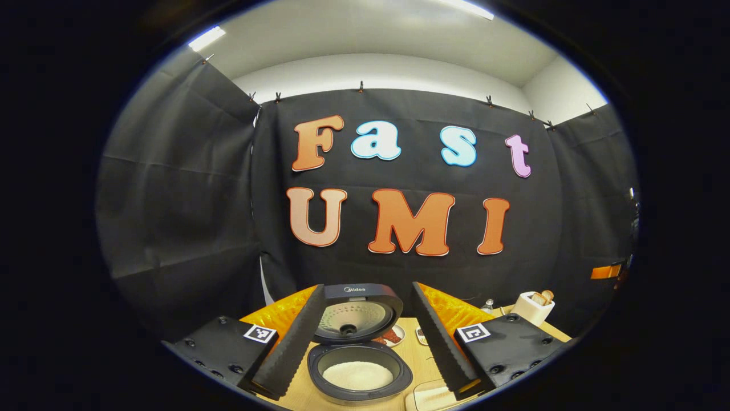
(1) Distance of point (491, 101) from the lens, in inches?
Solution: ~27.7 in.
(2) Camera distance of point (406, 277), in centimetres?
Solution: ~75.2 cm.
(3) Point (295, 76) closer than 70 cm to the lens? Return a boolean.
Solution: False
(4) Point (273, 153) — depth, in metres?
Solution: ~0.939 m.
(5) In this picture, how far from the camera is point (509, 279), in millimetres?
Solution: ~685 mm.
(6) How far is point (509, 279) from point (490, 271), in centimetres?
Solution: ~17.8 cm.
